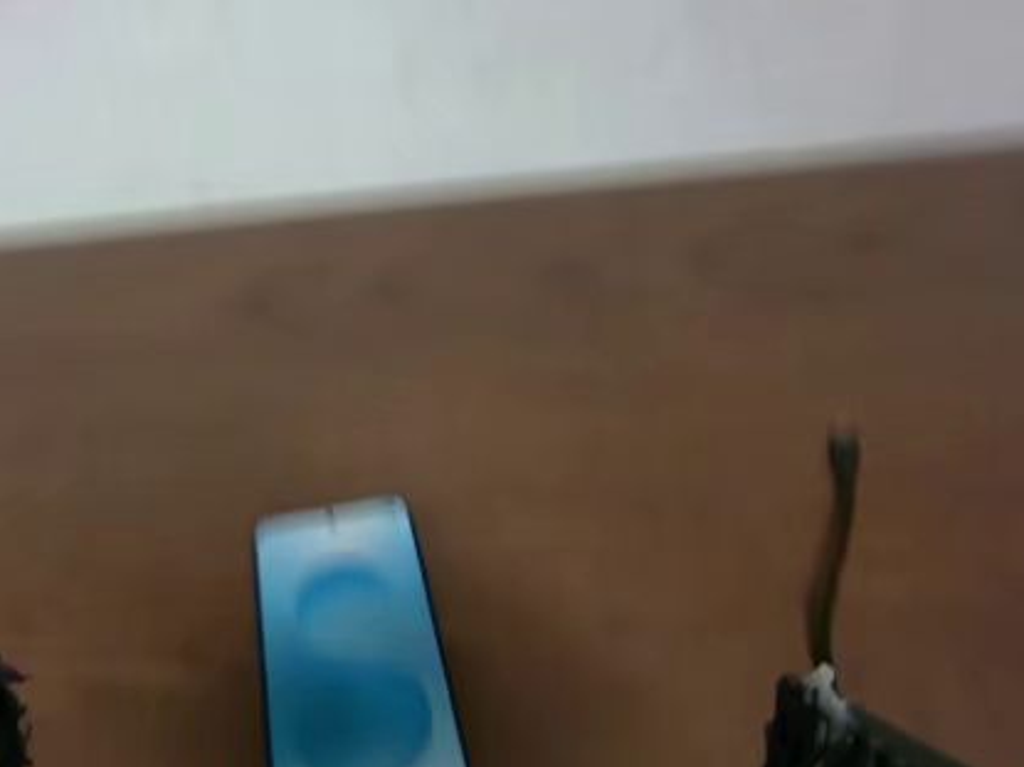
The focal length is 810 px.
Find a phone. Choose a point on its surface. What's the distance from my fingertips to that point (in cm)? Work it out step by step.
Where the fingertips would meet: at (391, 728), depth: about 9.5 cm
Phone: at (368, 755), depth: about 29.9 cm
Forward = object depth - fingertip depth = 29.9 - 9.5 = 20.4 cm
Right of the fingertips: about -1.1 cm
Down from the fingertips: about 8.3 cm
Straight-line distance = sqrt(forward^2 + right^2 + down^2) = sqrt(20.4^2 + (-1.1)^2 + 8.3^2) = 22.1 cm
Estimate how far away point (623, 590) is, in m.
0.350
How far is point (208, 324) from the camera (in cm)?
47.2
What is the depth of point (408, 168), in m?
0.550
